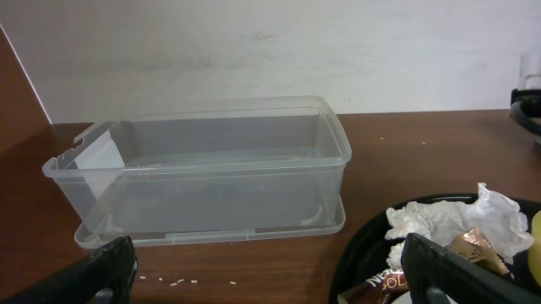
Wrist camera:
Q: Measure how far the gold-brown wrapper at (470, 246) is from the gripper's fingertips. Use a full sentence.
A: Measured from the fingertips, the gold-brown wrapper at (470, 246) is 0.256 m away.
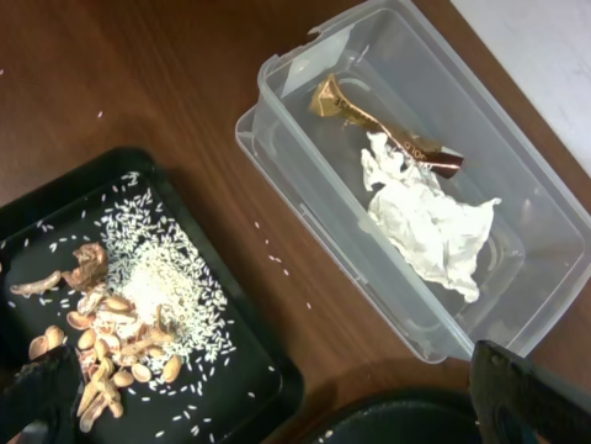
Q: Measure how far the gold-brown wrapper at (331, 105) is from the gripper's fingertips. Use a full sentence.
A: Measured from the fingertips, the gold-brown wrapper is 0.370 m away.
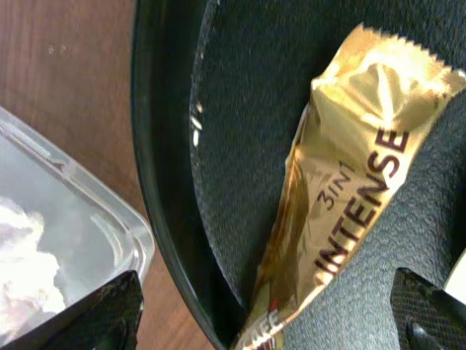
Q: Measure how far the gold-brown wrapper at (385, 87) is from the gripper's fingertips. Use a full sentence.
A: Measured from the fingertips, the gold-brown wrapper is 0.068 m away.
